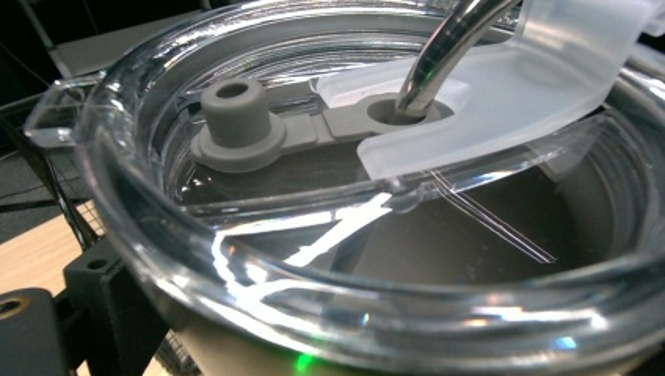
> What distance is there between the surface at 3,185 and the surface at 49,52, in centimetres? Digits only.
59
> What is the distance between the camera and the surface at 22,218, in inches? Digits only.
50
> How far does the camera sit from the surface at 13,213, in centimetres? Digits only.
128
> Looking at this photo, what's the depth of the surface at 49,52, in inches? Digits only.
57
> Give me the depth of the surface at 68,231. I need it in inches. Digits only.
15
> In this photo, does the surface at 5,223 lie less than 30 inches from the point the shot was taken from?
no
